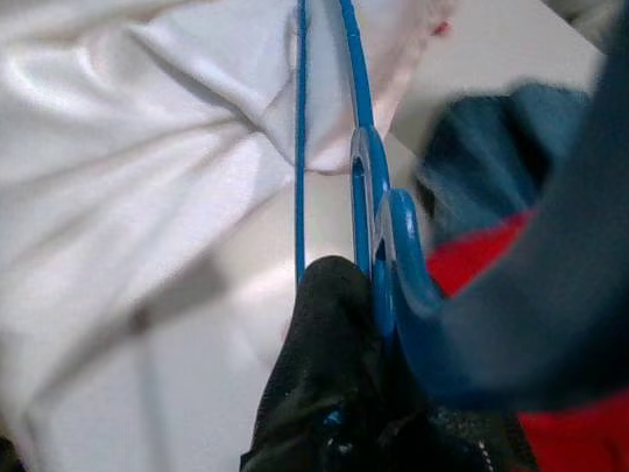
Has point (52, 408) got more than 0.14 m of space between it and the camera?
Yep
Please report the distance between the lens and point (77, 414). Use meters. Just the number.
0.194
Farther one, point (478, 229) or point (100, 328)?
point (478, 229)
Distance of point (336, 302) from camera < 0.053 m?
Nope
Relative to the camera, is point (76, 427) nearer than point (463, 176)?
Yep
Quick check: how far is point (77, 414) from point (76, 427) in meters? Just the number.
0.005
What distance separates point (100, 328) from point (52, 408) in meters? Just the number.
0.036
Determine the distance from point (478, 229) to point (336, 302). Use meters. Just the number.
0.234
